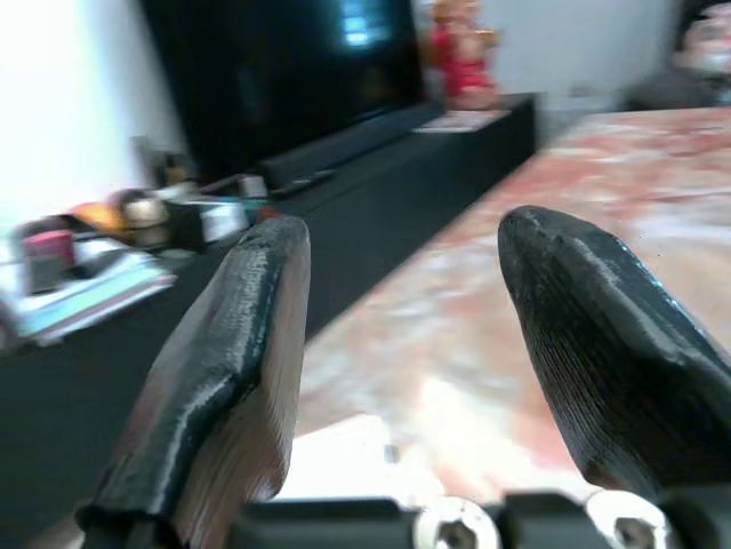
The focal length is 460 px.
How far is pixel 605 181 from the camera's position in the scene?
0.493m

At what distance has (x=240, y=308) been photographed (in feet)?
0.199

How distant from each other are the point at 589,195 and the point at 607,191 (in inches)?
0.71

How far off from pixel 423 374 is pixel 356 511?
23.5cm

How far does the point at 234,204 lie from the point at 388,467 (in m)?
0.896

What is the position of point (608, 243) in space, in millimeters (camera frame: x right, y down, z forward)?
(38, -4, 71)

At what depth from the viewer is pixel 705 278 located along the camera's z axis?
308 millimetres

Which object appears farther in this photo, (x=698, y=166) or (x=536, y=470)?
(x=698, y=166)

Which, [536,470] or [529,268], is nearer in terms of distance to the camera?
[529,268]

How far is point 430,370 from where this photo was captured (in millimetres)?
283

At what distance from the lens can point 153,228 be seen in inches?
44.50

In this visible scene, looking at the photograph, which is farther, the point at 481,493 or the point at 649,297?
the point at 481,493

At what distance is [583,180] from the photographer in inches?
20.05

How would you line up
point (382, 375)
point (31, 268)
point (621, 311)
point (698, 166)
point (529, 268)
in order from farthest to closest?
point (31, 268) > point (698, 166) > point (382, 375) > point (529, 268) > point (621, 311)

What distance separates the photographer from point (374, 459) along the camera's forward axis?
19.9 cm

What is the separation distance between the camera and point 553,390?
0.076 metres

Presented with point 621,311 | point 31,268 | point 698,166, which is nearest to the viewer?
point 621,311

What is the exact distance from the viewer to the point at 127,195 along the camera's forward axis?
3.690ft

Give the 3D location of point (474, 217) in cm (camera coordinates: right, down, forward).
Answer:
(11.6, -5.0, 47.4)

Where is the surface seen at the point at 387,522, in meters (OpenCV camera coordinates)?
(0.003, 0.028, 0.050)

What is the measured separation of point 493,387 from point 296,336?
212mm

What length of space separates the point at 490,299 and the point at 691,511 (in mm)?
291

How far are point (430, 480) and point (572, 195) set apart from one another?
37.9 centimetres
